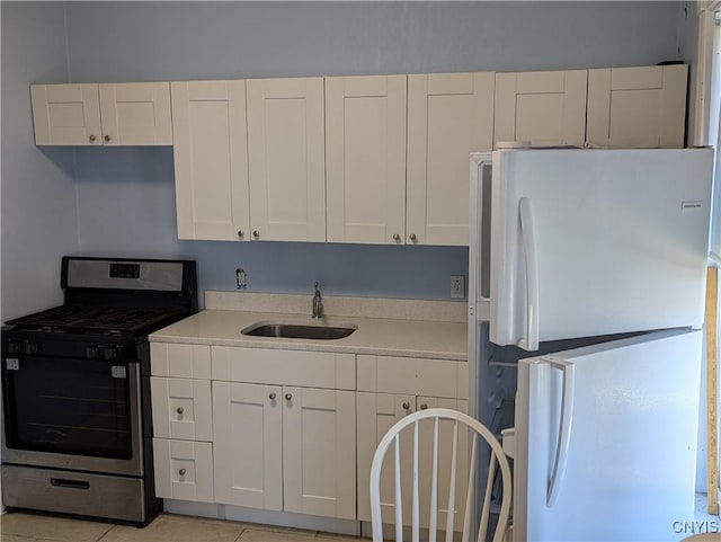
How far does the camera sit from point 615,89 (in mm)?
2885

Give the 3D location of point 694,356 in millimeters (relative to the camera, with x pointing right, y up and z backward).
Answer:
(985, -252, -2158)

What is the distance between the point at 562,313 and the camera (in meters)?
1.98

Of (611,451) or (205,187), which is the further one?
(205,187)

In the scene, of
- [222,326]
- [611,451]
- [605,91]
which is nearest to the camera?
[611,451]

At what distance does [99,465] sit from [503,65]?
2.55 metres

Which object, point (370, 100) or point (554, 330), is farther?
point (370, 100)

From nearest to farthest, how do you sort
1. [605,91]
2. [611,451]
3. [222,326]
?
[611,451] → [605,91] → [222,326]

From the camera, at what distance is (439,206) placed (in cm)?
311

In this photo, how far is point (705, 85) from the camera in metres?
2.57

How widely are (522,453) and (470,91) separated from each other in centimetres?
167

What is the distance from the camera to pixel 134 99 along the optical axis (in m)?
3.37

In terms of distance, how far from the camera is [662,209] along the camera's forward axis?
2043 mm

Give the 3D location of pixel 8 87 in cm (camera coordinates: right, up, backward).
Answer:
(-162, 84, -336)

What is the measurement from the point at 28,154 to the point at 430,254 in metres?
1.98

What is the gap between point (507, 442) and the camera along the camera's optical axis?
6.76 feet

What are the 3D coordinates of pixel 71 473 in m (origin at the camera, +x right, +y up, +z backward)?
(-1.31, -0.92, -3.33)

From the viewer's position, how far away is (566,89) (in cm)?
293

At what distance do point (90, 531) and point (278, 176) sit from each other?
5.87 ft

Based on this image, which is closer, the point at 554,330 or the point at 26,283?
the point at 554,330

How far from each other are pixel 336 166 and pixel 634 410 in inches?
66.7

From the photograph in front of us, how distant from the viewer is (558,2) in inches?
126

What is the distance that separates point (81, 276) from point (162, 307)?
1.51 ft
